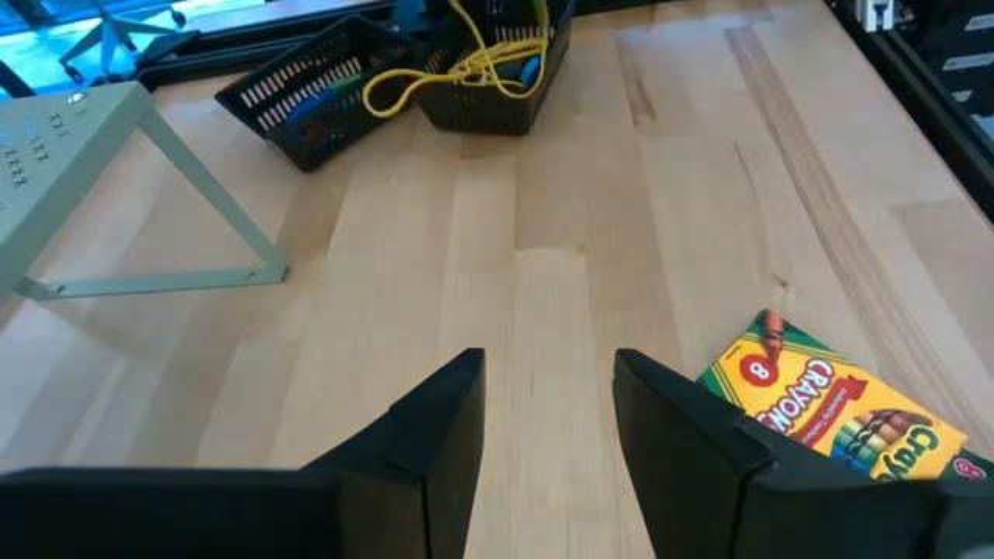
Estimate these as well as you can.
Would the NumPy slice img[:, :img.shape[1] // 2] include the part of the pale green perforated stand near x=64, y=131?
Yes.
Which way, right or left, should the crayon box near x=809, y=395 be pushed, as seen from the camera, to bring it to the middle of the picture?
Left.
